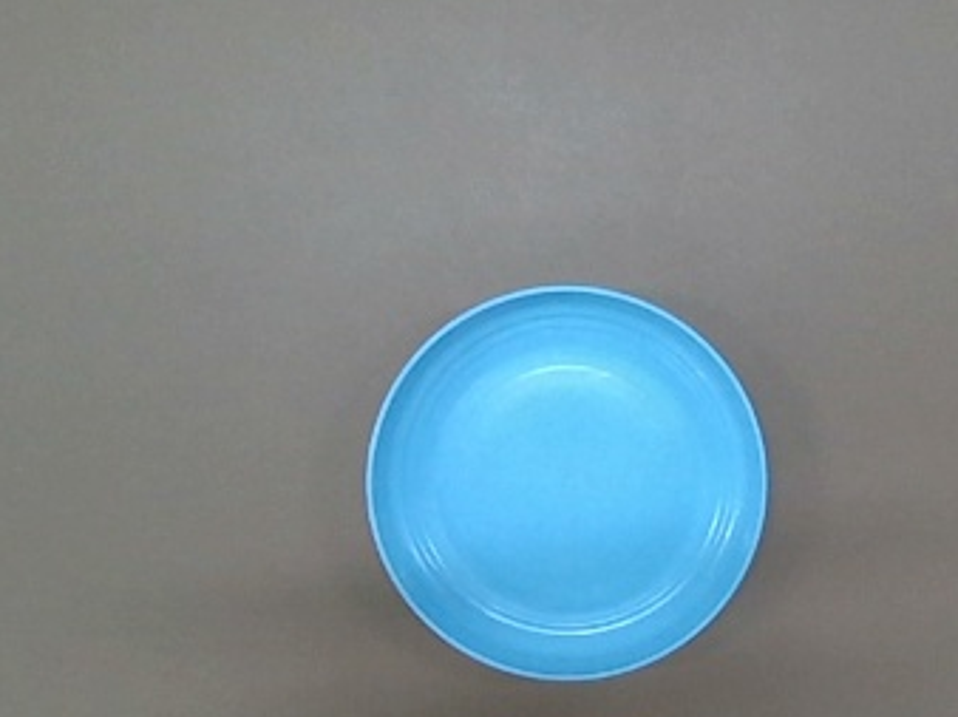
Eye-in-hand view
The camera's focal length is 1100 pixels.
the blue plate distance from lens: 559 mm.
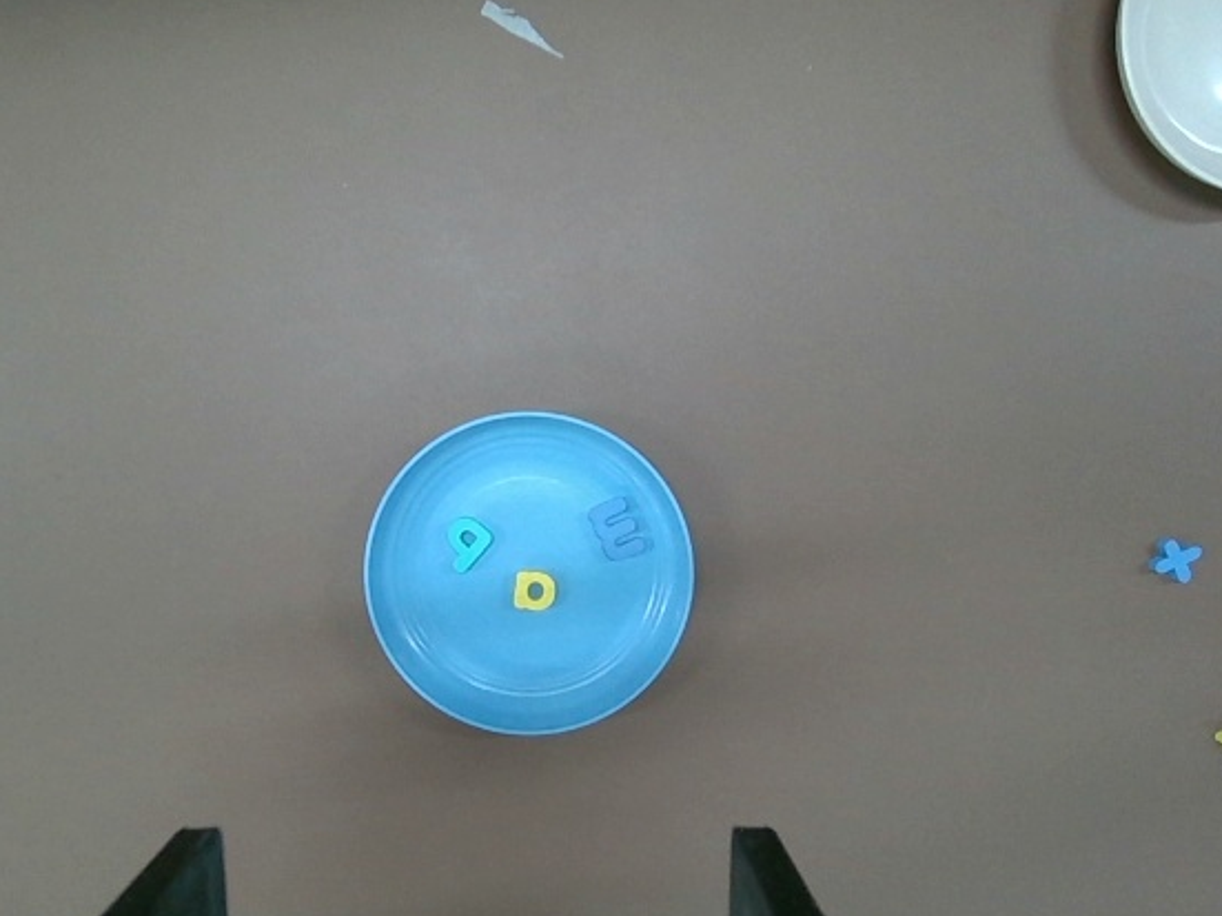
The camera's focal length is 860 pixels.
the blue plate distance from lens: 533 mm.
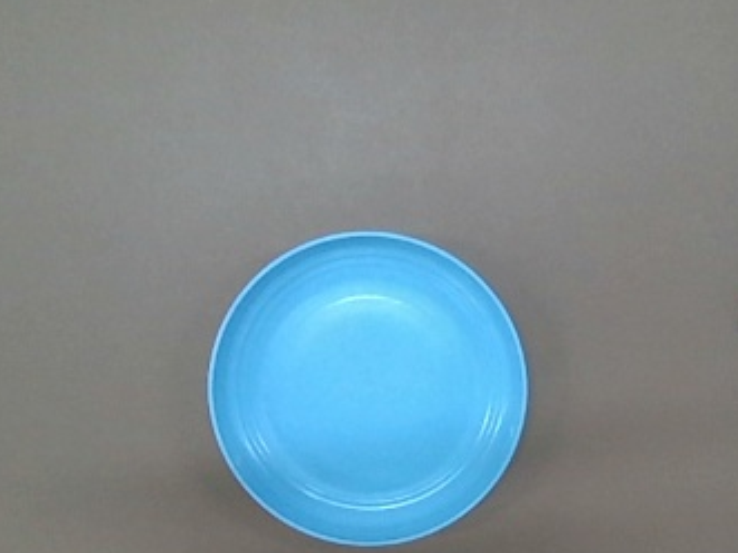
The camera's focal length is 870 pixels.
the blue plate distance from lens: 552 mm.
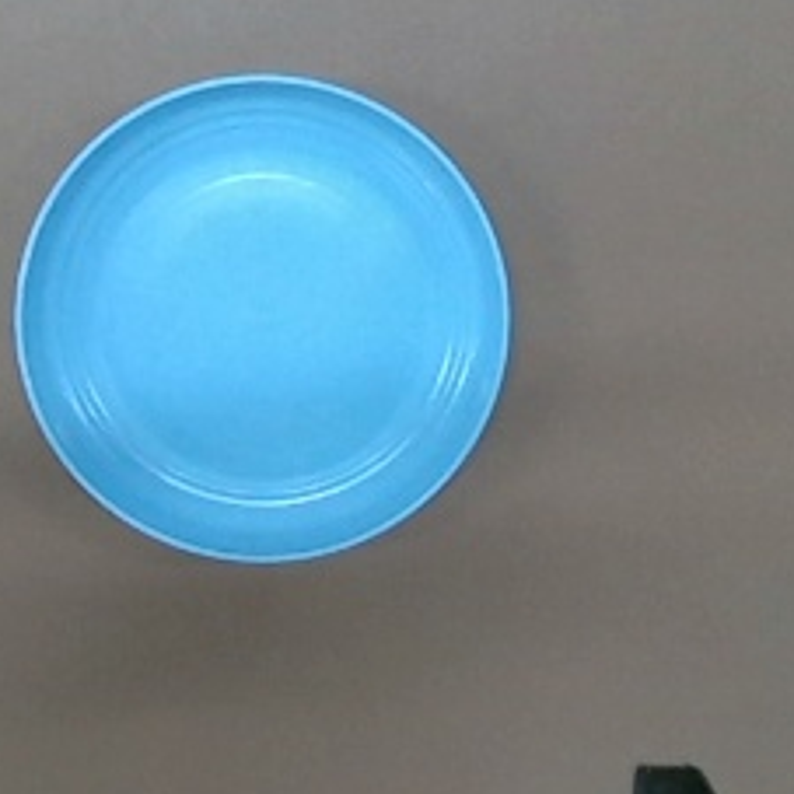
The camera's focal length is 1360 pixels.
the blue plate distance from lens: 559 mm.
